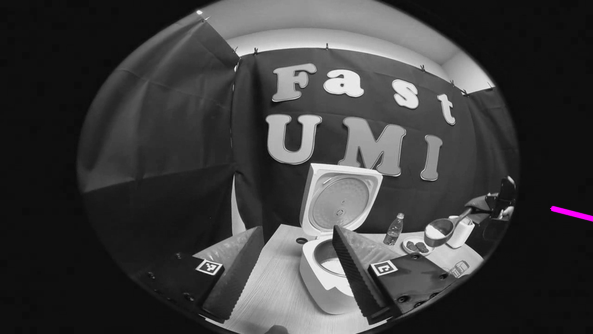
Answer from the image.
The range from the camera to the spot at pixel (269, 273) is 14in.
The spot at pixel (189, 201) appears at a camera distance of 19in.
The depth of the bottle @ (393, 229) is 18in.
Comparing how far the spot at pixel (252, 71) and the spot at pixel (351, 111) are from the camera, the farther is the spot at pixel (252, 71).
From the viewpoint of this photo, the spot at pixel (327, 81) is 27in away.
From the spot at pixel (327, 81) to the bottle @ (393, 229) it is 35in.
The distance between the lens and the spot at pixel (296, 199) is 32in.
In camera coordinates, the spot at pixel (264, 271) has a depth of 15in.
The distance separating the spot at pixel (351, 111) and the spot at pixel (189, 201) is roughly 35in.
